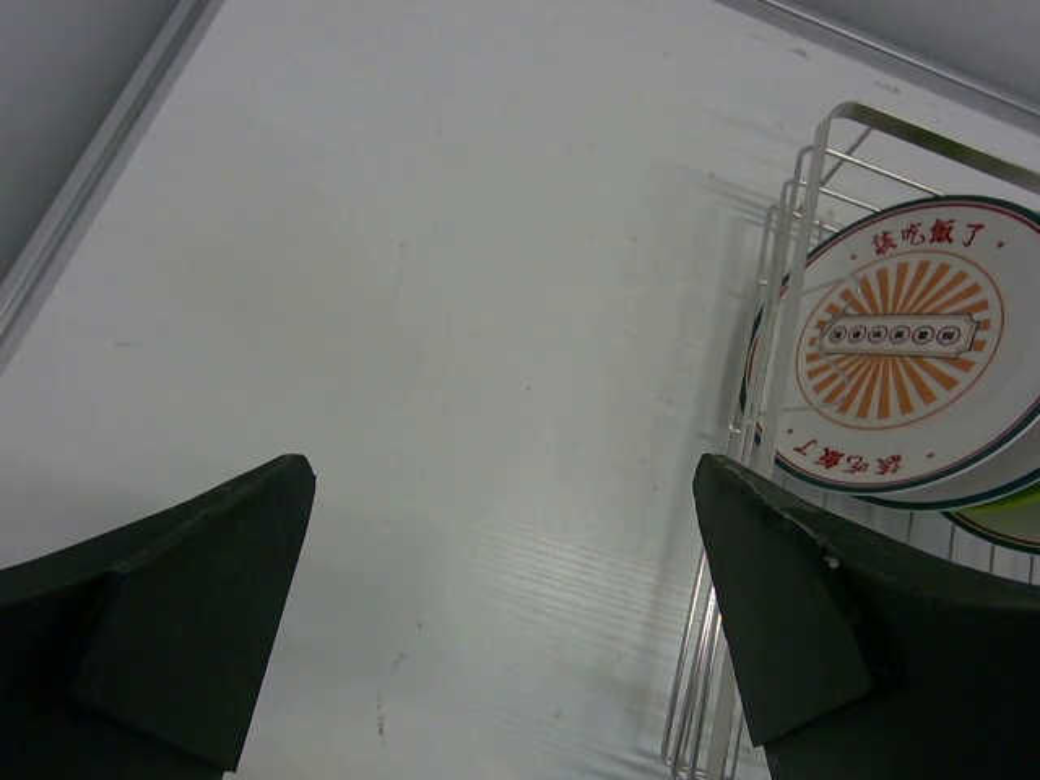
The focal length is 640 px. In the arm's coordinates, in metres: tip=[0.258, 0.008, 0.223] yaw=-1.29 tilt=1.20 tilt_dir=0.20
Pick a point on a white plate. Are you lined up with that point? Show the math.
White plate: at (915, 374)
Spot straight below the gripper: (442, 545)
Gap right in the image ≈ 0.235 m
Gap up in the image ≈ 0.080 m
Image right, in the arm's axes = (cos(yaw), sin(yaw)) = (cos(-1.29), sin(-1.29)) = (0.277, -0.961)
Image up, in the arm's axes = (-sin(yaw), cos(yaw)) = (0.961, 0.277)
Move = gap right * image right + gap up * image up = 0.235 * (0.277, -0.961) + 0.080 * (0.961, 0.277) = (0.142, -0.204) m
Goal = tip + move = (0.258, 0.008) + (0.142, -0.204) = (0.400, -0.196) m
Length of the move = sqrt(0.142^2 + (-0.204)^2) = 0.249 m
Lined up (within 0.02 m)? 0.249 >= 0.02, so no
